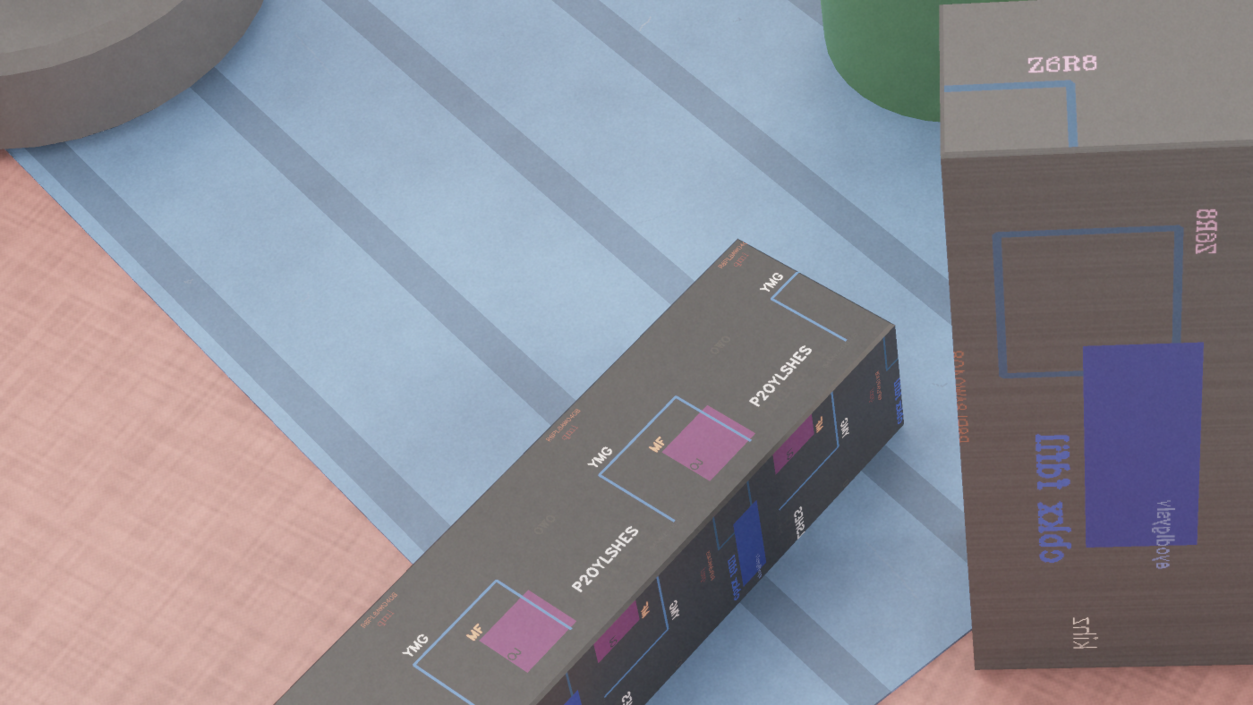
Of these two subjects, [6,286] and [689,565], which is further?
[6,286]

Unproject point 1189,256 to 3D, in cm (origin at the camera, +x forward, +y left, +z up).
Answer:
(56.7, -10.3, 1.8)

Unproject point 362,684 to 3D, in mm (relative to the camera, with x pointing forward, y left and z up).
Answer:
(651, 55, -70)

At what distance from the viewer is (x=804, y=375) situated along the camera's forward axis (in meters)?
0.69

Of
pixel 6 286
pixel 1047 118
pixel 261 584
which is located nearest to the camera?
pixel 1047 118

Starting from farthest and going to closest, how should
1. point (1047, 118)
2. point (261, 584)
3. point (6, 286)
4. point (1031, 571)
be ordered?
point (6, 286) → point (261, 584) → point (1031, 571) → point (1047, 118)

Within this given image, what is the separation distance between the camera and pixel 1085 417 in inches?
23.88

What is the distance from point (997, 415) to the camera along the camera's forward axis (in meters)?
0.61

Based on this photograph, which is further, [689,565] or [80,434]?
[80,434]

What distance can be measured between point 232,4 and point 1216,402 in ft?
1.06

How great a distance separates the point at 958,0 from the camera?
74.8 centimetres

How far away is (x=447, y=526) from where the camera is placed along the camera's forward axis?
0.72 m

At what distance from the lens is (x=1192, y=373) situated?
594mm

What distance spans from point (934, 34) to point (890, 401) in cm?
10.1

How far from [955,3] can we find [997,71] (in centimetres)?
19.1

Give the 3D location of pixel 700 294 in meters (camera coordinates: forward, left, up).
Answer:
(0.707, -0.017, 0.013)

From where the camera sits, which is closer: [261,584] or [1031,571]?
[1031,571]

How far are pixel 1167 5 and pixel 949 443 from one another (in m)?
0.18

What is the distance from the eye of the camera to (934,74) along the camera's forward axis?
76.9 cm

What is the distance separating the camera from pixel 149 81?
80.7cm

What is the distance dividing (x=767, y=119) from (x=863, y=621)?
156 mm

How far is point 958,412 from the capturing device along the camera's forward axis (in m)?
0.61

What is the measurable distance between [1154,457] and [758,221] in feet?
0.58
